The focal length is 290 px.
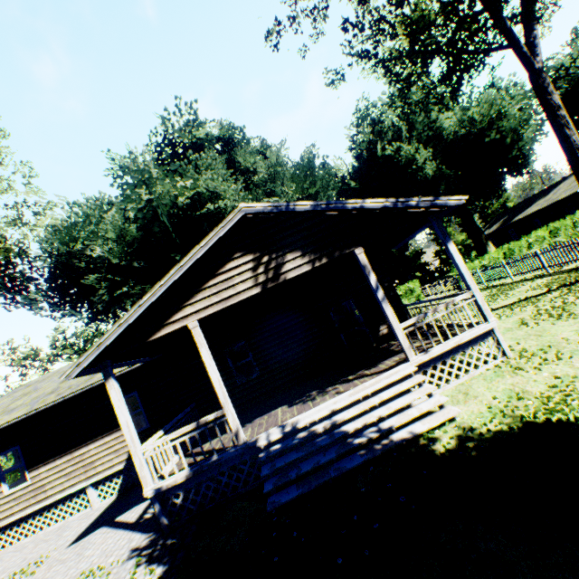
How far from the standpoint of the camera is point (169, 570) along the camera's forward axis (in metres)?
5.54

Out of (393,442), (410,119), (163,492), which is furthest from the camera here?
(410,119)

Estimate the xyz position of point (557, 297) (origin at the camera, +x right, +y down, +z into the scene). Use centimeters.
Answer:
(1036, 30, 1118)

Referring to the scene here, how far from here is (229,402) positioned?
754cm

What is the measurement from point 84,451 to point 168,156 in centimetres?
2609

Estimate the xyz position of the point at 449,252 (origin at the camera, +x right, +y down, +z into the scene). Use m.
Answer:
(4.62, -1.06, 8.37)

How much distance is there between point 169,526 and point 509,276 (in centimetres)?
2169

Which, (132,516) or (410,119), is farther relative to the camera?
(410,119)

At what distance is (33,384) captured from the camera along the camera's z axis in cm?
1551

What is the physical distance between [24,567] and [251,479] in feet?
27.0

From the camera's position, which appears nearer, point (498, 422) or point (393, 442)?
point (498, 422)

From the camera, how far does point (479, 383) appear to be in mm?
7312

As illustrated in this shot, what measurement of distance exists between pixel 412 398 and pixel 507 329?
19.7 feet

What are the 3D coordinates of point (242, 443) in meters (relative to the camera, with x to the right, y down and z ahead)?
(-1.21, 3.92, 7.36)

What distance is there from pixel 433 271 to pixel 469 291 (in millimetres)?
50460

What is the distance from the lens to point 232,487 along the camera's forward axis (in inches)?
311

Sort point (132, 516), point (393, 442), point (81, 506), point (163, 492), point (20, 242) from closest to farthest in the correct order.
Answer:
point (393, 442)
point (163, 492)
point (132, 516)
point (81, 506)
point (20, 242)

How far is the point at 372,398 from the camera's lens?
732 centimetres

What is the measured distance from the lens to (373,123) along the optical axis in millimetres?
36281

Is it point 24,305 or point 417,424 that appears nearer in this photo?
point 417,424

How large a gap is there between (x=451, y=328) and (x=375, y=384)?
388 cm

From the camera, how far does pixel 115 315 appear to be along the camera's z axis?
2775 centimetres

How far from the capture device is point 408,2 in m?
10.7
